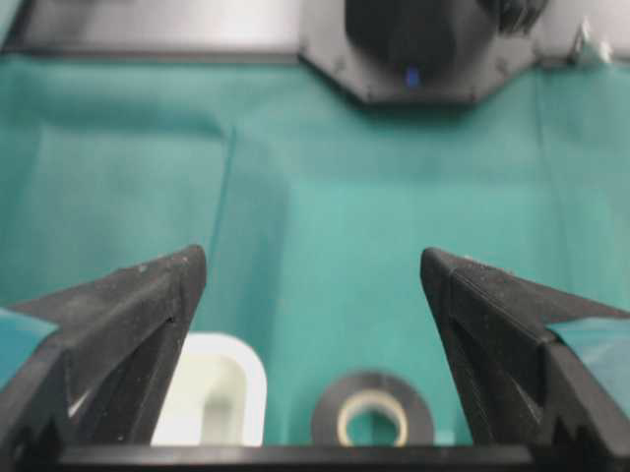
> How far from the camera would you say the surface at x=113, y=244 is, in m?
0.444 meters
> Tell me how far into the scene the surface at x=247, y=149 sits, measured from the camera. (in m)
0.488 meters
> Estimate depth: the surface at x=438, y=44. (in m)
0.482 meters
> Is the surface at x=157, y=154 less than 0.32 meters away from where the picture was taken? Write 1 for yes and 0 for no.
0
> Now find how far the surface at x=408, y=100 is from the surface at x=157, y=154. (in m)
0.200 meters
